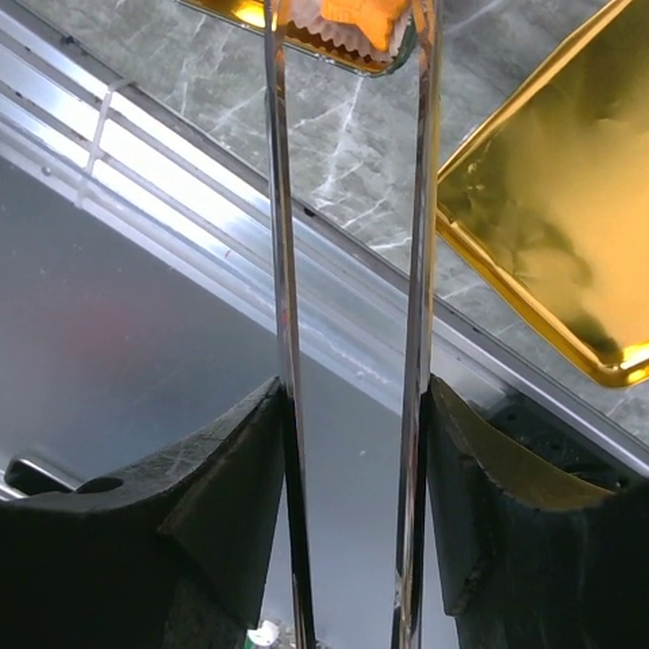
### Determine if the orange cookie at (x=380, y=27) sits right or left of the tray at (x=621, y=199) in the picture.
Left.

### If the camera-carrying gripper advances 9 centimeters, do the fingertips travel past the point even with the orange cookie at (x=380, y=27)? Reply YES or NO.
NO.

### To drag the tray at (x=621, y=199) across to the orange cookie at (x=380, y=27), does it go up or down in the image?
Up.

